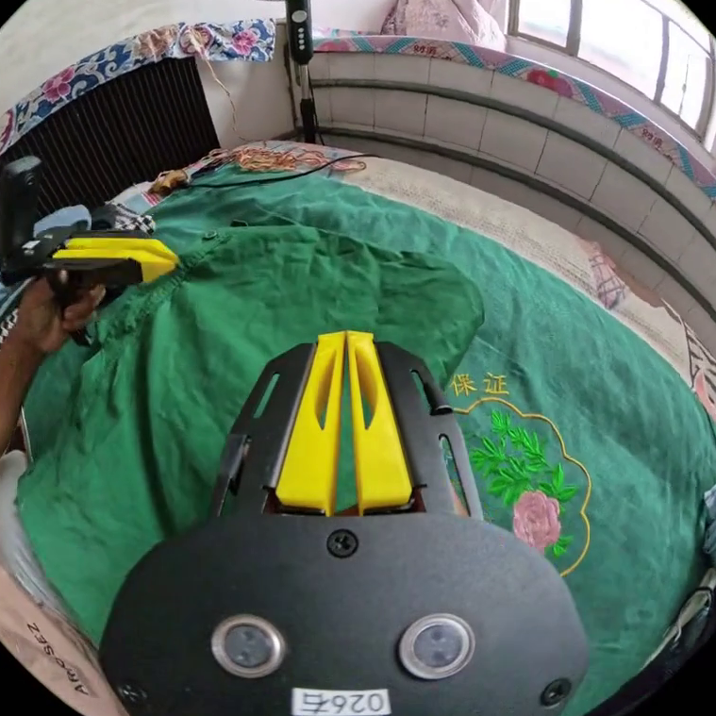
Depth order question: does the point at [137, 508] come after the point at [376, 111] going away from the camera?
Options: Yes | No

No

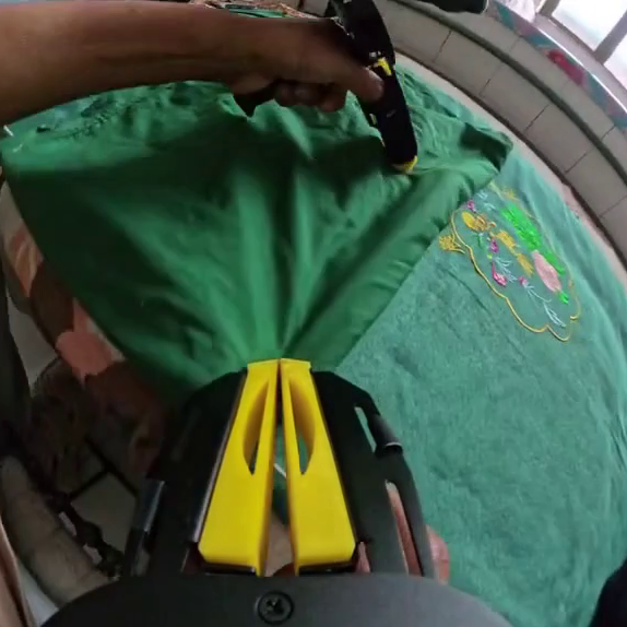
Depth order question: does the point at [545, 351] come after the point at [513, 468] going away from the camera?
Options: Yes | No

Yes

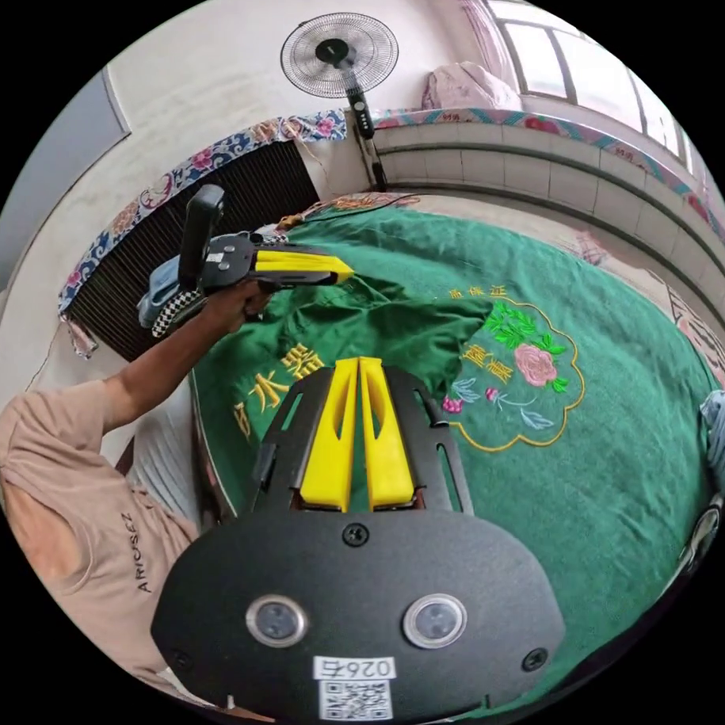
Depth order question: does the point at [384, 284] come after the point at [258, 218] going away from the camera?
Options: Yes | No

No

